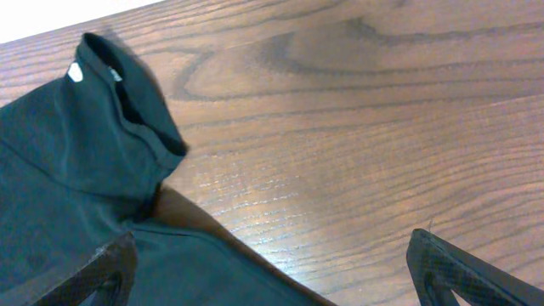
> Is the black fabric seen at (91, 144) right or left of the gripper's fingertips from this viewpoint?
left
> Which direction in the image, down or up, should the black fabric seen at (91, 144) be moved toward the small white tag seen at (74, 70)?
up
> Along the image's horizontal axis, which side of the jaws does the small white tag seen at (74, 70) fall on?
left
> Will moving the gripper forward by 30 centimeters overshoot the small white tag seen at (74, 70) at the fingertips? Reply YES or NO.
YES
